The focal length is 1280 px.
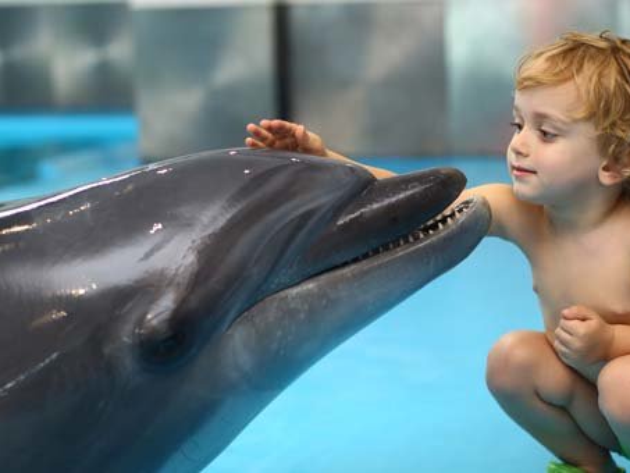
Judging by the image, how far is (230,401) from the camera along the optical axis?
2.36 meters

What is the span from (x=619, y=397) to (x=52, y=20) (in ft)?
47.2

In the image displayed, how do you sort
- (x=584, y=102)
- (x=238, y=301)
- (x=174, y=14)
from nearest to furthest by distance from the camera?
(x=238, y=301) < (x=584, y=102) < (x=174, y=14)

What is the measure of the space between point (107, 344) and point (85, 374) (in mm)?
66

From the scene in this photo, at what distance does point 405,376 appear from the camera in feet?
14.0

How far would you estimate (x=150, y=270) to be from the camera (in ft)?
7.15

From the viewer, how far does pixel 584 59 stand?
2866mm

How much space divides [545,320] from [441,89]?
287 inches

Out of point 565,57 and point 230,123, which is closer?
point 565,57

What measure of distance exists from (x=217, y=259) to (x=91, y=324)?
0.24 metres

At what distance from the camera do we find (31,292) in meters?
2.22

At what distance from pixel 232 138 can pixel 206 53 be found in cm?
71

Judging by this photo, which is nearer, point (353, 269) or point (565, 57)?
point (353, 269)

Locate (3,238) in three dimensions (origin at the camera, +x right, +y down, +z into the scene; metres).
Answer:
(-0.56, 0.00, 2.30)

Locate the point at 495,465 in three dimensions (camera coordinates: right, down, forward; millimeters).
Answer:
(493, 624, 3482)

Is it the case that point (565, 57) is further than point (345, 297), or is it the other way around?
point (565, 57)

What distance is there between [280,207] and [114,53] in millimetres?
14296

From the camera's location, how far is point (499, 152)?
32.6 ft

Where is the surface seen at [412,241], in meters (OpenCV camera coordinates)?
(0.20, 0.01, 2.57)

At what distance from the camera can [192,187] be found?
230cm

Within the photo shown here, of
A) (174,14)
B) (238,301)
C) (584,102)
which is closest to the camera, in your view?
(238,301)

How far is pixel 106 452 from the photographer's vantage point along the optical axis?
2.25 m

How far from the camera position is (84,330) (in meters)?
2.17
